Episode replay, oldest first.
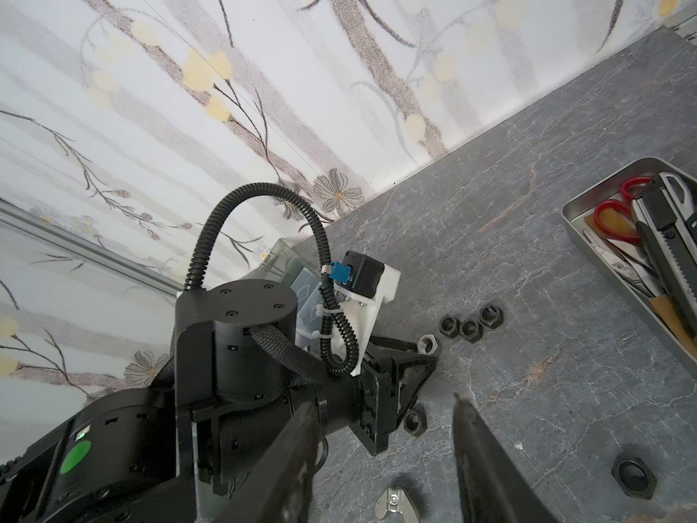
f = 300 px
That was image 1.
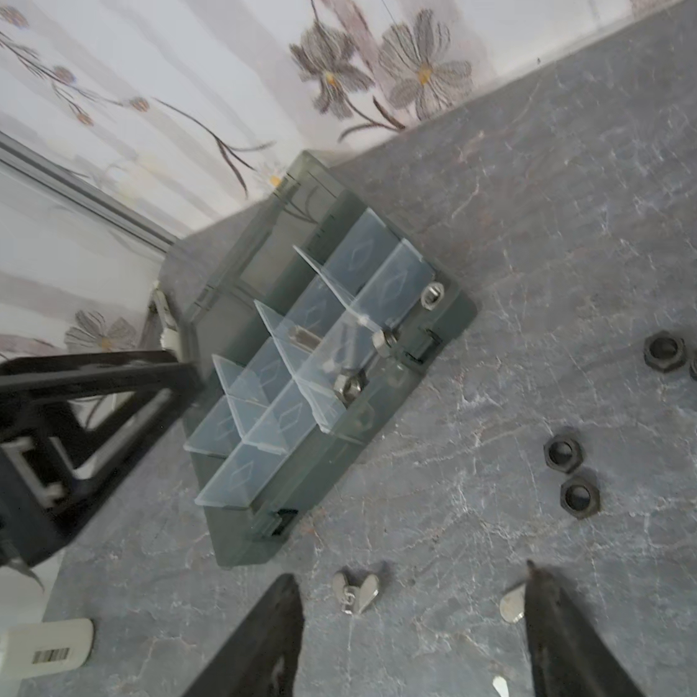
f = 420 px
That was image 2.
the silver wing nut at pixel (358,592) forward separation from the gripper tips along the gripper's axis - 143 mm
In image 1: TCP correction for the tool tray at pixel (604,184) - Right: 212 mm and up: 15 mm
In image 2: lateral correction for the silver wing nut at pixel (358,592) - Left: 36 mm
